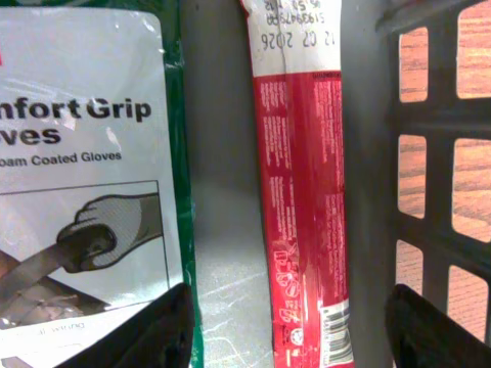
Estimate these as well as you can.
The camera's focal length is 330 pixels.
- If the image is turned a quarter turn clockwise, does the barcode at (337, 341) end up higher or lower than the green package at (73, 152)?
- Lower.
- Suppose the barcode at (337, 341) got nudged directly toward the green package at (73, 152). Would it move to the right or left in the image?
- Left.
